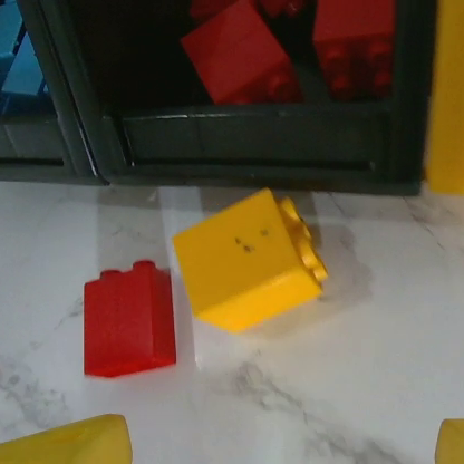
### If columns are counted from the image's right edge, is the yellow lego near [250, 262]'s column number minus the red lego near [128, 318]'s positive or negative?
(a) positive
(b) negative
b

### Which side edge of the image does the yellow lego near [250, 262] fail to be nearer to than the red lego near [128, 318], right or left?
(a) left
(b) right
a

